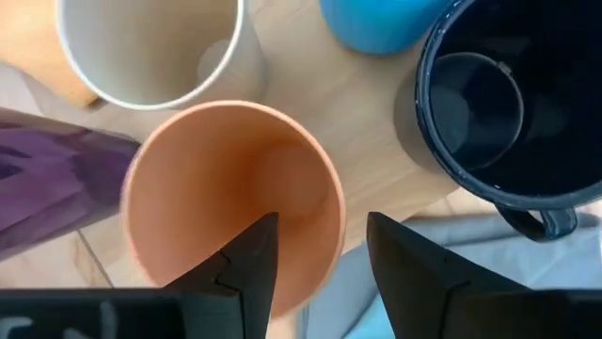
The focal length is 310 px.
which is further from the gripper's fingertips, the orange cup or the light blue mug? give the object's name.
The light blue mug.

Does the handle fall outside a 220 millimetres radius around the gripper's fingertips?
No.

